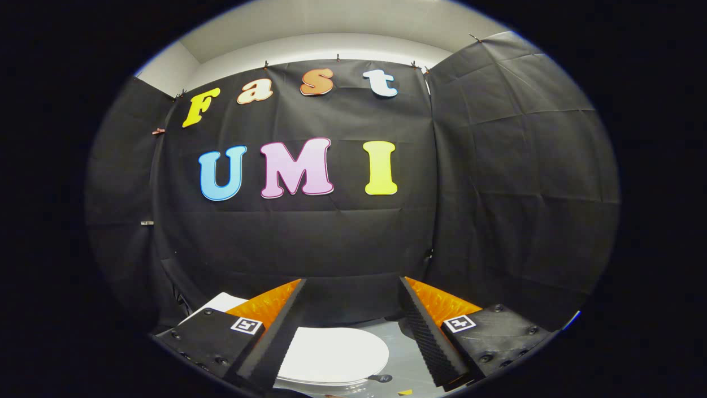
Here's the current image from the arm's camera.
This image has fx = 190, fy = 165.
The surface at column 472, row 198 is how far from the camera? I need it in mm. It's about 733 mm away.
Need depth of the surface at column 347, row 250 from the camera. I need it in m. Close to 0.853 m.
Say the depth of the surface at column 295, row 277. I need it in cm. 82.6 cm or so.
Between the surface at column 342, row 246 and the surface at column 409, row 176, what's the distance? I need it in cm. My estimate is 51.7 cm.
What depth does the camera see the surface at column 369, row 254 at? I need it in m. The depth is 0.868 m.
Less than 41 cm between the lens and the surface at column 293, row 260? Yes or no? No
